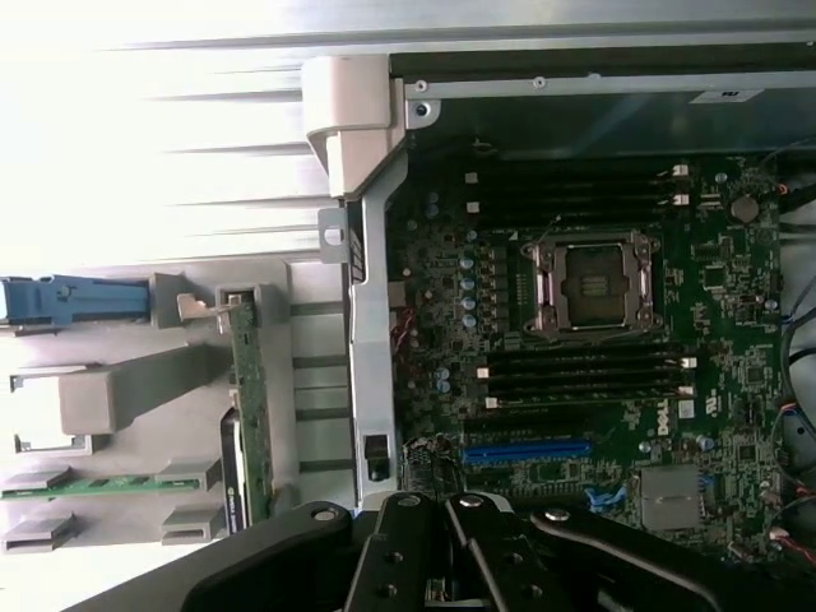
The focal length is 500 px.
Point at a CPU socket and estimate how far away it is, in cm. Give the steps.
Position in the image: (593, 277)
Opposite edges: (535, 288), (651, 282)
Span in pixels = √((651 − 535)² + (288 − 282)²) = 116 px
True span ≈ 8.5 cm
Depth = focal length × true span / span in pixels = 500 × 8.5 / 116 = 36.6 cm
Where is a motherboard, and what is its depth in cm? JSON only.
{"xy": [588, 319], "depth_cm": 36.1}
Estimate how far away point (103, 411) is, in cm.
23.0
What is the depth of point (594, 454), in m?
0.368
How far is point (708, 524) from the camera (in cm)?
37.3
